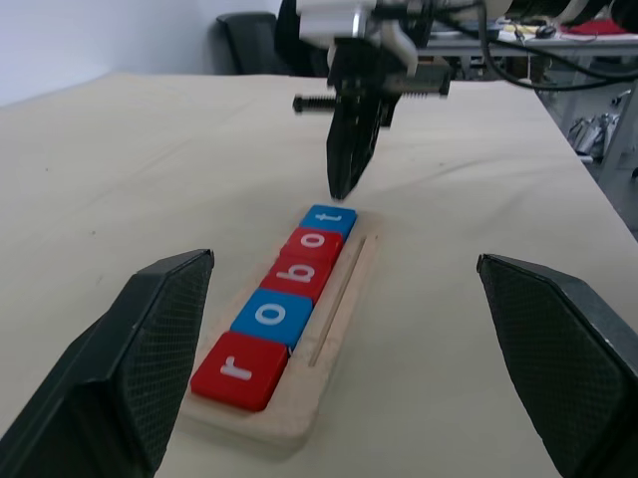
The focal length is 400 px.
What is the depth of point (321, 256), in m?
0.241
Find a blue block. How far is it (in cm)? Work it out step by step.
Pixel: (273, 316)
Opposite edges: (245, 306), (304, 326)
Size in pixels = sqrt((304 - 245)^2 + (326 - 306)^2) = 62 px
True size ≈ 3.3 cm
Distance = focal length * true size / size in pixels = 400 * 3.3 / 62 = 21.3 cm
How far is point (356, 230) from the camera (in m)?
0.281
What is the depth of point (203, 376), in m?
0.167
